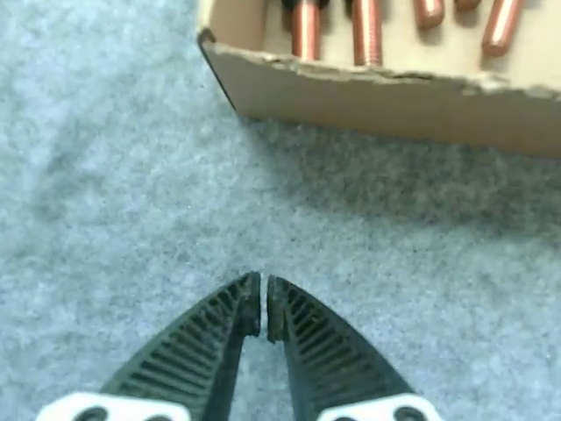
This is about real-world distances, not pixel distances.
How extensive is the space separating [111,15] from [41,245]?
9.0cm

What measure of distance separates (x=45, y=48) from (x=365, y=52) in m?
0.121

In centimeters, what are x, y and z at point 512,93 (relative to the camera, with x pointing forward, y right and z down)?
(9.4, 5.2, -2.8)

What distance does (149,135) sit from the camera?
144mm

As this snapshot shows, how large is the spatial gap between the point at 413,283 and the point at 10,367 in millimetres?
142

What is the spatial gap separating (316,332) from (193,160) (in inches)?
3.03

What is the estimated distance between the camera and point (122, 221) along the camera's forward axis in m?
0.141

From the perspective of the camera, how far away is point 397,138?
0.141 metres

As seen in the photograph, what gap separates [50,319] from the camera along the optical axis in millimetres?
137

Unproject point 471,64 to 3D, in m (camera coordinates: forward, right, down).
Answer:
(0.142, 0.065, -0.052)

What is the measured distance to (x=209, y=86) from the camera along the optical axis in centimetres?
14.6

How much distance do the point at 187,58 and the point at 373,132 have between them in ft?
0.244

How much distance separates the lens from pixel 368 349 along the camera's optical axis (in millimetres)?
94

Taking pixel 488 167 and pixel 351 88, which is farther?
pixel 488 167

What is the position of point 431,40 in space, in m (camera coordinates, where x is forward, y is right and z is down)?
(0.144, 0.051, -0.062)

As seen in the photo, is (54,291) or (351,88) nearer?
(351,88)

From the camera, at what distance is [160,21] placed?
0.493 feet

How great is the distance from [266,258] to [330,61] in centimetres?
7.5

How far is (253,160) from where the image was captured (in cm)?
14.2

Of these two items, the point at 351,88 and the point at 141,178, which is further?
the point at 141,178

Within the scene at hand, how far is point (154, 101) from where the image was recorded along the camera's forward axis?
0.146 metres
